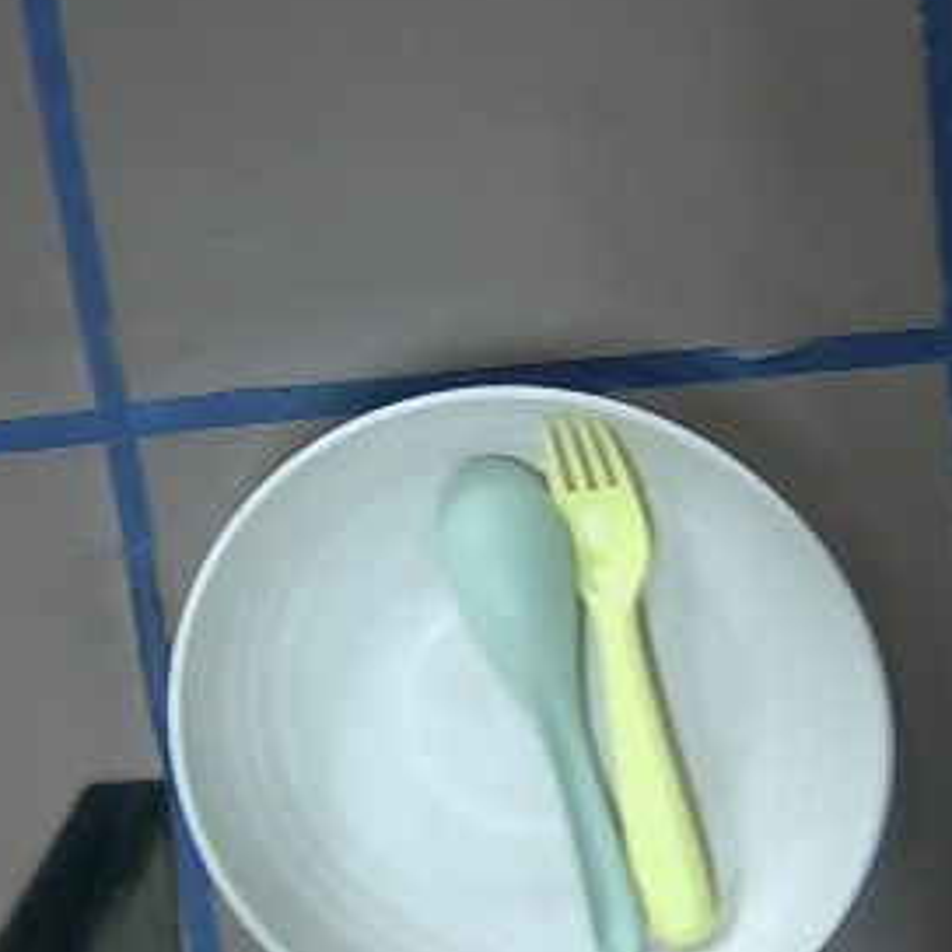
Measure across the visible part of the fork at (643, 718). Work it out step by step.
True size ≈ 15.4 cm
Edge pixels: (581, 419), (691, 943)
Apparent size = √((691 − 581)² + (943 − 419)²) = 535 px
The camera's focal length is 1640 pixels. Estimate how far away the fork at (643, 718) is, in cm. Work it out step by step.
Distance = focal length × true size ÷ apparent size = 1640 × 15.4 ÷ 535 = 47.2 cm
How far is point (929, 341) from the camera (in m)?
0.444
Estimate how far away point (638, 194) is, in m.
0.444
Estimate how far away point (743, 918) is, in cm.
46.8
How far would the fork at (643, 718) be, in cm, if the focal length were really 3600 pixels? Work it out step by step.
Distance = focal length × true size ÷ apparent size = 3600 × 15.4 ÷ 535 = 103.6 cm
